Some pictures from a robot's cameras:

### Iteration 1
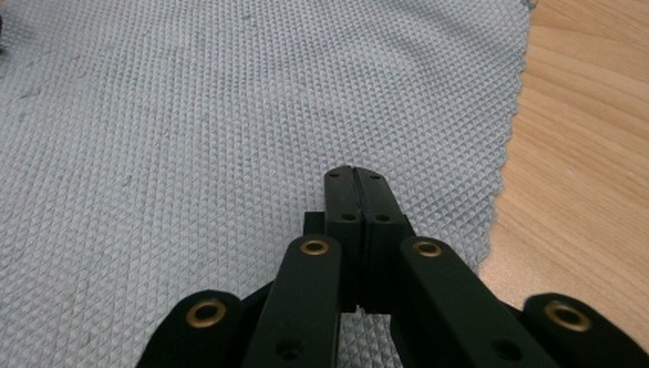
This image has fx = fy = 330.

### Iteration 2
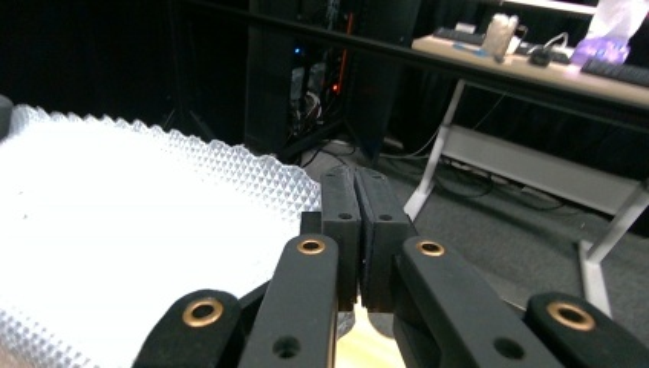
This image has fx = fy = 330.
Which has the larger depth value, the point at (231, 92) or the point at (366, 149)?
the point at (366, 149)
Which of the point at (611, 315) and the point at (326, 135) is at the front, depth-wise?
the point at (611, 315)
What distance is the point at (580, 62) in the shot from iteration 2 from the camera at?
about 101.3 cm
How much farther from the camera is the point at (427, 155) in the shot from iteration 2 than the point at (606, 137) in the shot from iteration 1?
174.7 cm
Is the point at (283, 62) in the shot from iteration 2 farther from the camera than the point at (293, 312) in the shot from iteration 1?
yes
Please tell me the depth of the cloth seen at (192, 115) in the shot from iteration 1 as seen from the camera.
about 11.9 cm
